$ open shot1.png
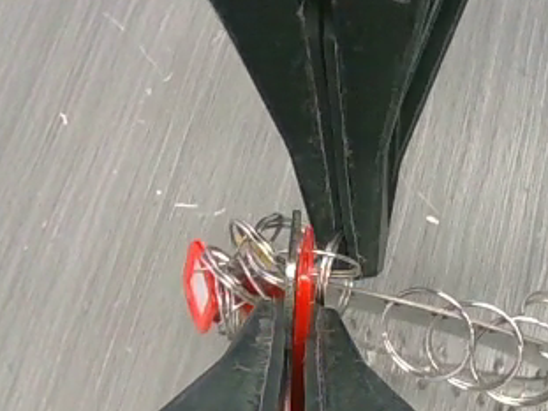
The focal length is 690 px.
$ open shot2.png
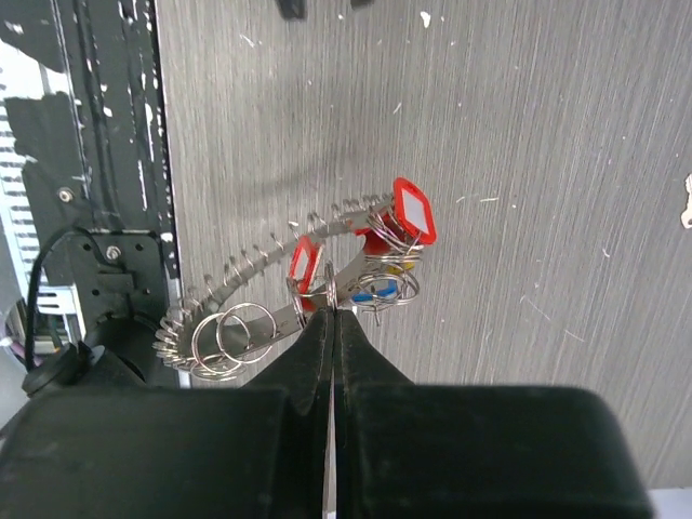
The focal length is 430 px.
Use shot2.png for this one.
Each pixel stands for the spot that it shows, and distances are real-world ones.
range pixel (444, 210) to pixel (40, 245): 33.5 centimeters.
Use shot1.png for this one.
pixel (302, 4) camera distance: 11.8 centimeters.
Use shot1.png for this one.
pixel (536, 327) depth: 39.2 centimeters.
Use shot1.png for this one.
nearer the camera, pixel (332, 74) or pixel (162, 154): Pixel (332, 74).
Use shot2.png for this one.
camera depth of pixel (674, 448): 52.2 centimeters.
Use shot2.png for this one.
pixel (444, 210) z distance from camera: 36.9 centimeters.
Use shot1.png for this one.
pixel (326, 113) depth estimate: 13.6 centimeters.
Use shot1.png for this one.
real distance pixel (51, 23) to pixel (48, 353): 28.3 centimeters.
